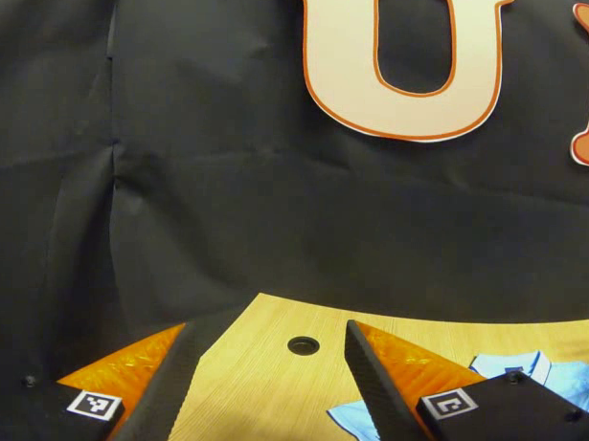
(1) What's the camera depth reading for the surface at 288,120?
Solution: roughly 47.4 cm
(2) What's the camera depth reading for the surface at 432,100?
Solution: roughly 37.5 cm
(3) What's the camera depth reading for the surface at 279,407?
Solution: roughly 35.7 cm
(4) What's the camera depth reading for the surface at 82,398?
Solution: roughly 6.4 cm
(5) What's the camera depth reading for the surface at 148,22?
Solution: roughly 37.6 cm
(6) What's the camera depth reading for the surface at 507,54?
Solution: roughly 29.6 cm
